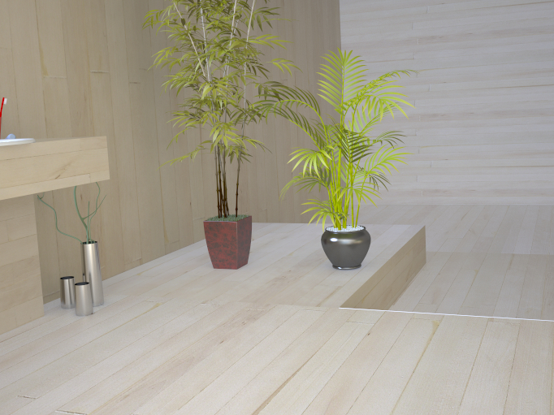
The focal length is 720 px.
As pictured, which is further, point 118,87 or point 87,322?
point 118,87

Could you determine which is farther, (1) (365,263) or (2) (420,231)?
(2) (420,231)

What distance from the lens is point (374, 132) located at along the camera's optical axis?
7.83m

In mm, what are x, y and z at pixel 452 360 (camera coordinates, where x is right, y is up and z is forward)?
(574, -499, 2377)

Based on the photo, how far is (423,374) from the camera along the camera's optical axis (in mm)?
2263

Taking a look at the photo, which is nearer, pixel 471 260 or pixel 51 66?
pixel 51 66

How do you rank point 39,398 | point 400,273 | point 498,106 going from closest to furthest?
point 39,398, point 400,273, point 498,106

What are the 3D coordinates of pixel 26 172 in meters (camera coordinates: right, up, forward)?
(-0.86, 0.12, 2.45)

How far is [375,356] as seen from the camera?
8.01 ft

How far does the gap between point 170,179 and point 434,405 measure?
2.72 m

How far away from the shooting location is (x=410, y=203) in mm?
7802

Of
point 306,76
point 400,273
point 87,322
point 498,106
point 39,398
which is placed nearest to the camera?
point 39,398

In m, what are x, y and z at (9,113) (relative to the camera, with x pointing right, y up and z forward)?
(-1.17, 0.41, 3.11)

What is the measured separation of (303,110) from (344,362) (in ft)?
14.8

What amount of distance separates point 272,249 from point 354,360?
6.49 feet

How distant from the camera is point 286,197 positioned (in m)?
6.28

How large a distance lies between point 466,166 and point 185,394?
19.3 feet

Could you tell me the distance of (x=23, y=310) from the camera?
3012 mm

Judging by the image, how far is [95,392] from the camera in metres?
2.24

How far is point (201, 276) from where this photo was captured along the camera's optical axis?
374cm

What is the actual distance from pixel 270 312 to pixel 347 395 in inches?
36.9

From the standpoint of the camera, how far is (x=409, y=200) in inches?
307

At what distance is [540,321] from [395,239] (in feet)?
5.87
